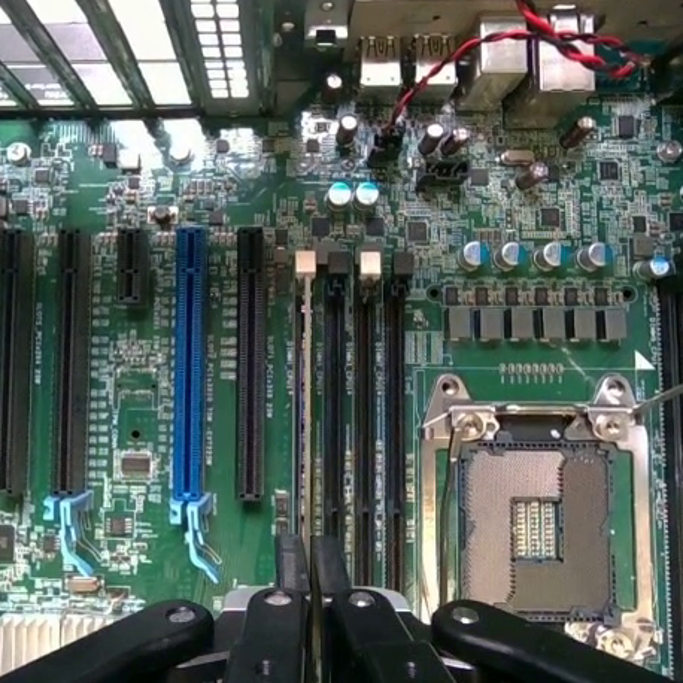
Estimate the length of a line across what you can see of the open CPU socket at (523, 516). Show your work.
Real span ≈ 7.7 cm
Opposite edges: (422, 516), (654, 518)
Span in the image = √((654 - 422)² + (518 - 516)²) = 232 px
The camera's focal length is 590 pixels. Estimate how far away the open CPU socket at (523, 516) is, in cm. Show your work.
Depth = focal length · real span / span in the image = 590 · 7.7 / 232 = 19.6 cm
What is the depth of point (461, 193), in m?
0.20
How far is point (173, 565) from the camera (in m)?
0.20
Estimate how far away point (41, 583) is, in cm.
19.9
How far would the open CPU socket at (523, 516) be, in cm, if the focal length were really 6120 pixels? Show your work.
Depth = focal length · real span / span in the image = 6120 · 7.7 / 232 = 203.1 cm
